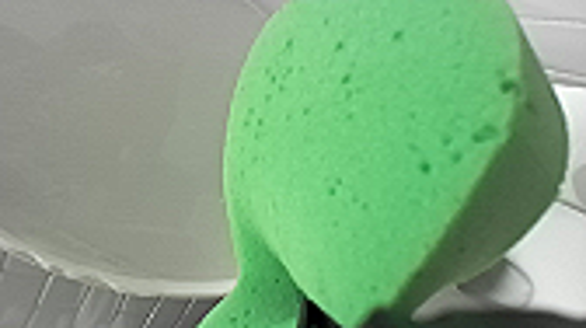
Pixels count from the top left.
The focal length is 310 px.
Prompt: how far away is the surface at 200,308 from the camera in this shot
Measure in inches.
Response: 31.7 inches.

